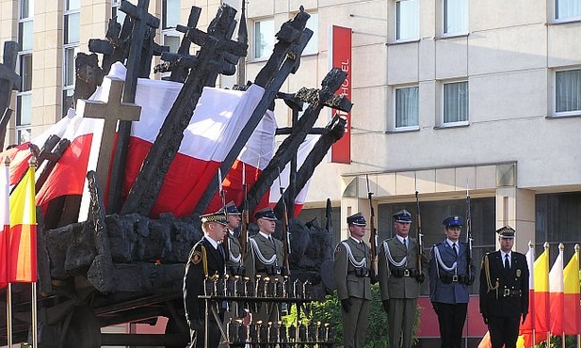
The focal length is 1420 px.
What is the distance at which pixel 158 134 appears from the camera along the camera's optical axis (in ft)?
49.3

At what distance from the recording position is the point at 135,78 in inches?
600

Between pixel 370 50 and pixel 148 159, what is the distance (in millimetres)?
18376

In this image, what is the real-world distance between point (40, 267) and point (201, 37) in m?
2.99

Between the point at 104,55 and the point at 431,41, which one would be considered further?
the point at 431,41

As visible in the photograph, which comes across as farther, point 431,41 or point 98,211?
point 431,41

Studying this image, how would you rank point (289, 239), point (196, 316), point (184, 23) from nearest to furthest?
1. point (196, 316)
2. point (289, 239)
3. point (184, 23)

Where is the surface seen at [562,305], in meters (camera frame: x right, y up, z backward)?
(3.59, -1.73, -18.72)

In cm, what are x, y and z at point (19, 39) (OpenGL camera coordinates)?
(-788, 390, -4119)

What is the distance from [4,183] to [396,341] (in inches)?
190

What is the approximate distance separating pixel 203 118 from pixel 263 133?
103 cm

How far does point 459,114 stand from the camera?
31375 millimetres

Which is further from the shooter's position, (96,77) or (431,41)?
(431,41)

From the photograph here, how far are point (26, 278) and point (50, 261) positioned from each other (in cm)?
80

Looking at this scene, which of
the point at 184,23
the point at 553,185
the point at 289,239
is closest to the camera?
the point at 289,239

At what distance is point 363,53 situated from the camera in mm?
32812

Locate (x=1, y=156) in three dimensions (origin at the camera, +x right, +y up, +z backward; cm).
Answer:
(-324, 19, -1587)

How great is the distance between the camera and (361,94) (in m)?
32.7

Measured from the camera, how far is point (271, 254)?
1464 cm

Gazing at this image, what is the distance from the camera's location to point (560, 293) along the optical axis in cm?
1872

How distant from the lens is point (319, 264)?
641 inches

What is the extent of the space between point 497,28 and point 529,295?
14.2m

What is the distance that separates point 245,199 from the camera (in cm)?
1427
